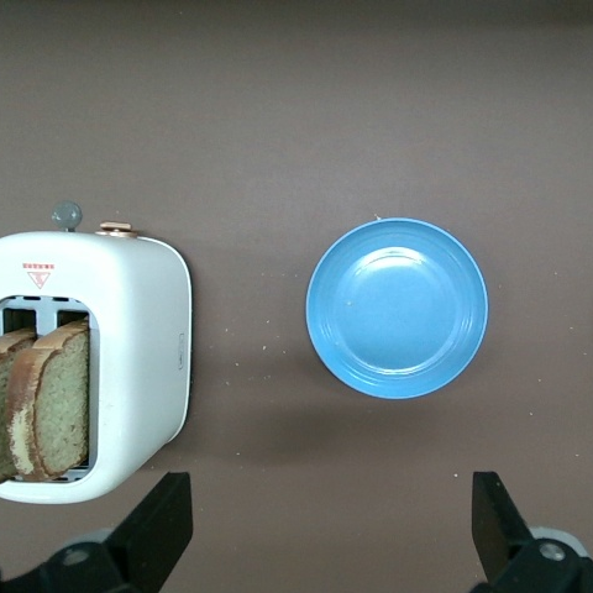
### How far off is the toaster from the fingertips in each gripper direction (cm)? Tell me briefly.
About 23.8 centimeters left, 6.2 centimeters up and 21.3 centimeters forward.

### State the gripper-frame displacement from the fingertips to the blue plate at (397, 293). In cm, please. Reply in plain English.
4.7 centimeters right, 3.8 centimeters up and 38.1 centimeters forward, relative to the hand.

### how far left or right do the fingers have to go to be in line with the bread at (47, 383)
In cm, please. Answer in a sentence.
It comes to 21.1 centimeters left.

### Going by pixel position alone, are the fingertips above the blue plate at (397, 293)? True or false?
False.

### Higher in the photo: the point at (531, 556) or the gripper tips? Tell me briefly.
The gripper tips are higher in the photo.

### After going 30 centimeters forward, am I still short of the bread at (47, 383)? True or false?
False

